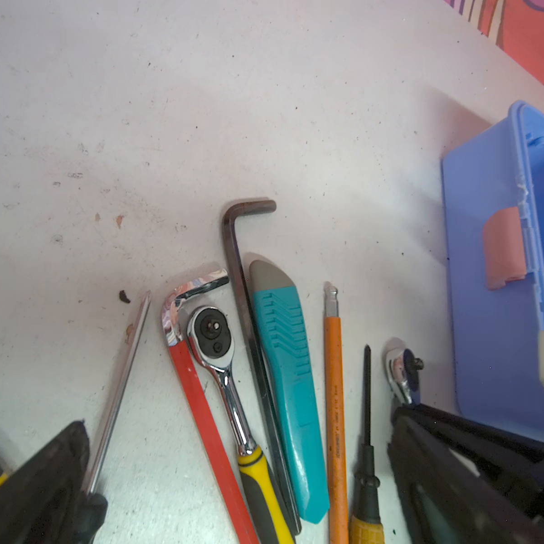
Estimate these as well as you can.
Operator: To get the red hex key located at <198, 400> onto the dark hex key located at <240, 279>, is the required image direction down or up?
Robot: up
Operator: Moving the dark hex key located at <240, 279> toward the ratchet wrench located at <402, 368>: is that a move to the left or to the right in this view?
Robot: right
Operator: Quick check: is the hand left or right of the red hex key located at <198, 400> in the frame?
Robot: right
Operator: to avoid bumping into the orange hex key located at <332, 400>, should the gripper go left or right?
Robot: left
